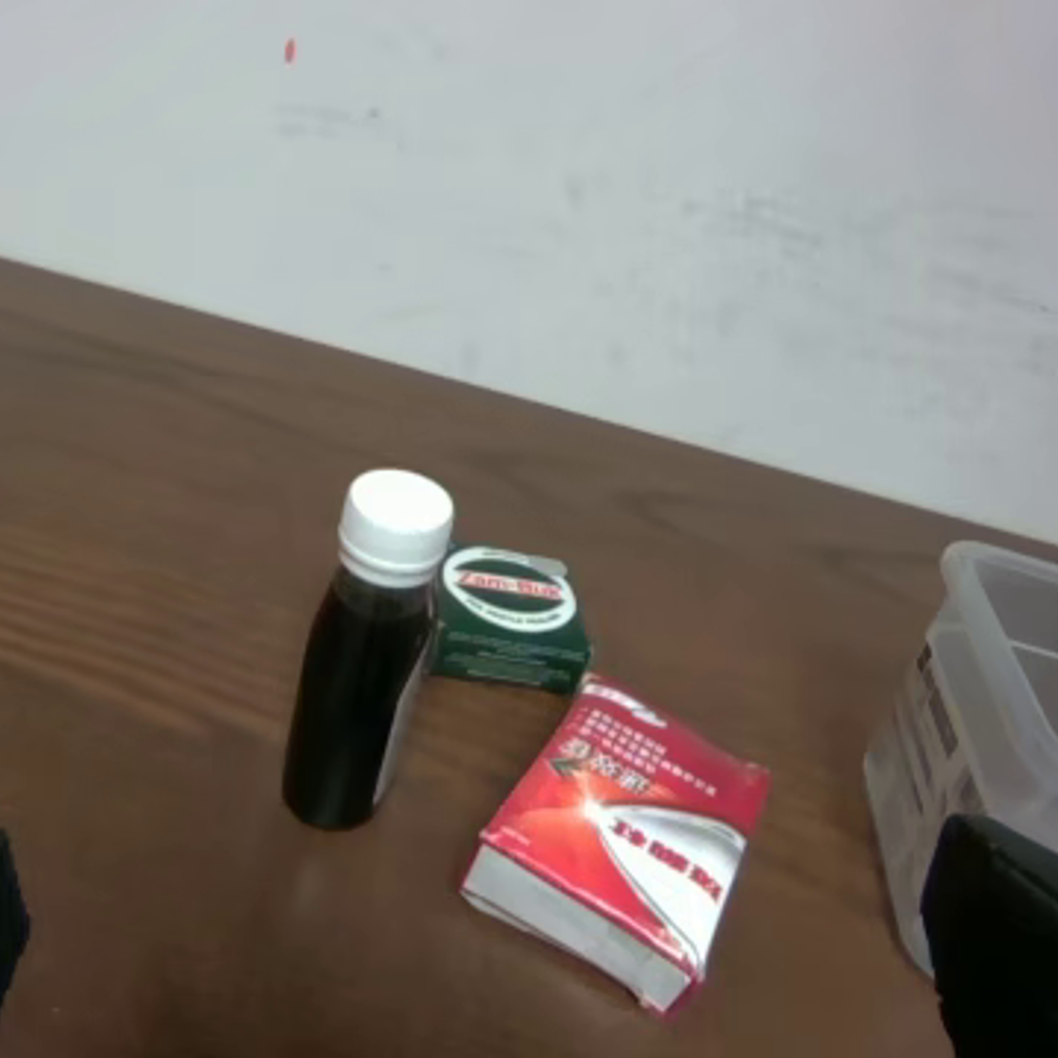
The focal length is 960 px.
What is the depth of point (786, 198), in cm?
53.8
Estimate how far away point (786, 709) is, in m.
0.41
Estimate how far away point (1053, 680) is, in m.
0.32
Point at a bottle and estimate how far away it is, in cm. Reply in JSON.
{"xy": [362, 665], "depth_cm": 26.6}
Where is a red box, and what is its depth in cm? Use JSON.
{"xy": [603, 868], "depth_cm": 26.8}
